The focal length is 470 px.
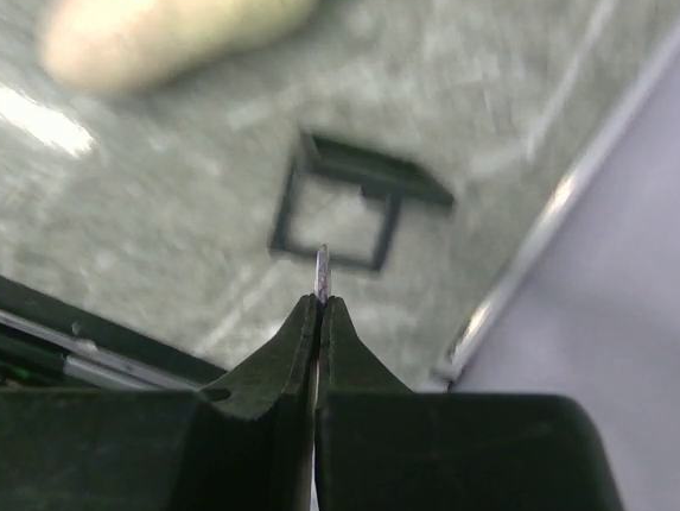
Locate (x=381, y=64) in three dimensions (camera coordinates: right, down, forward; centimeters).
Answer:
(2.3, -10.4, 25.3)

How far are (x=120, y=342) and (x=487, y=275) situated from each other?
23.8cm

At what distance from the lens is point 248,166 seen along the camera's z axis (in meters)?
0.262

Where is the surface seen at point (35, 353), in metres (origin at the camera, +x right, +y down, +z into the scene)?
(-0.184, 0.059, 0.278)

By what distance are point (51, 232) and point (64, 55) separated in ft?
0.346

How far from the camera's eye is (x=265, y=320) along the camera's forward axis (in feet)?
0.971

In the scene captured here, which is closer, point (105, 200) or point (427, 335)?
point (105, 200)

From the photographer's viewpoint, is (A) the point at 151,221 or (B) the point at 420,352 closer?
(A) the point at 151,221

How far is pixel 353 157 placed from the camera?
25.4 centimetres

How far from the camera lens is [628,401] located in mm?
252

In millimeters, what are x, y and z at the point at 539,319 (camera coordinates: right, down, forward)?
(141, 45, 330)

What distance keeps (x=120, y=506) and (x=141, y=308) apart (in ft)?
0.899

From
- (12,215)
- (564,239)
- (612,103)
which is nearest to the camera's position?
(12,215)

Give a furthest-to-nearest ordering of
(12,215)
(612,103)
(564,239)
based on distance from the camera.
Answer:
(564,239), (612,103), (12,215)

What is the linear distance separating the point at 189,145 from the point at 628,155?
26.8cm

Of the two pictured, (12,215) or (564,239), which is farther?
(564,239)

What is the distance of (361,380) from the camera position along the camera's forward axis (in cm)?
8.2

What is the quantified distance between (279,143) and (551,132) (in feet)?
0.535

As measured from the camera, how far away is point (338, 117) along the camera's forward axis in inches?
10.20

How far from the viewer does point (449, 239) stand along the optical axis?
294 millimetres

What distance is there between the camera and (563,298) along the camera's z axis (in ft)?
1.050

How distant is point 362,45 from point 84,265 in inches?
7.87

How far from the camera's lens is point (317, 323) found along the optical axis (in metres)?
0.118
